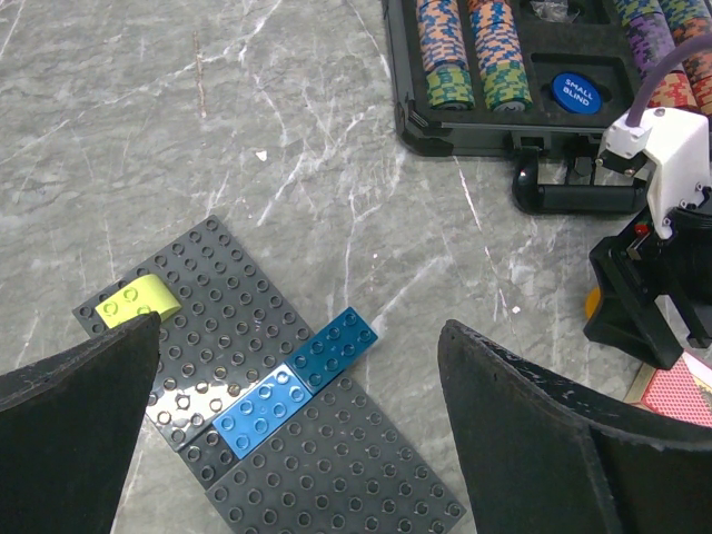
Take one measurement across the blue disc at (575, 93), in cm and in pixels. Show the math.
Real size ≈ 5.0 cm
Edge pixels: (552, 82), (600, 106)
Size in pixels = √((600 − 552)² + (106 − 82)²) = 54 px
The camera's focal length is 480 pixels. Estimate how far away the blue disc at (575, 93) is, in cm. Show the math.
Depth = focal length × real size / size in pixels = 480 × 5.0 / 54 = 44.4 cm
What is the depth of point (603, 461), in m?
0.06
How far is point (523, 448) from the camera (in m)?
0.09
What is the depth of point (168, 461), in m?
0.34
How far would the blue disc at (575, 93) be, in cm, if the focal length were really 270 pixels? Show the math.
Depth = focal length × real size / size in pixels = 270 × 5.0 / 54 = 25.0 cm
